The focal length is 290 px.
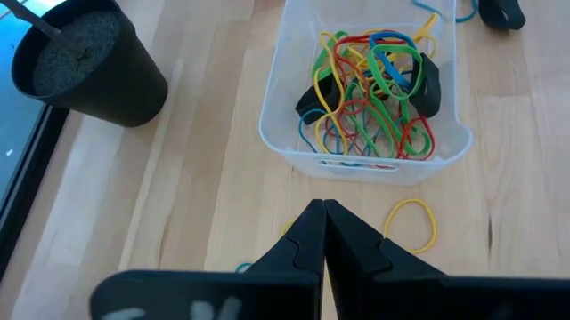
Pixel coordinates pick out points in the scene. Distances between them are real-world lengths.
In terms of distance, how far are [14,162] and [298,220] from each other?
0.448 metres

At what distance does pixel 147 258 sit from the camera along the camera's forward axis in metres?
0.284

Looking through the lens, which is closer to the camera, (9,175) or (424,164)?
(424,164)

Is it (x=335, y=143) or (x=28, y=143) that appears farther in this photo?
(x=28, y=143)

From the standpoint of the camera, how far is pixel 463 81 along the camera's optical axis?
0.268m

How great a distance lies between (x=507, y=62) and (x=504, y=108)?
48 mm

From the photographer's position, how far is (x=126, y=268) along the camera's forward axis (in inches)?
11.24

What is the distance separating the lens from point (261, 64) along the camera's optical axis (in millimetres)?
333

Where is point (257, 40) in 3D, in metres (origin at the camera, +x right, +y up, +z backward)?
(-0.036, 0.148, -0.345)

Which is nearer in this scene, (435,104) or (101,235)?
(435,104)

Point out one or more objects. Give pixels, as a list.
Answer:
- yellow band (410, 222)

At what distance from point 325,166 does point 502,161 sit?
15.0cm

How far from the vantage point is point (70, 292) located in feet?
0.954

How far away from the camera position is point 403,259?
2.48 inches

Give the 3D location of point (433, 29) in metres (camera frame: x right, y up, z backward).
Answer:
(0.146, 0.134, -0.287)

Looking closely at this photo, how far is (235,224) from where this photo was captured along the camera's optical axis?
0.275 m

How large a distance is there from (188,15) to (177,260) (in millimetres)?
318

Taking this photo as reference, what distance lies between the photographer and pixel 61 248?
0.311m
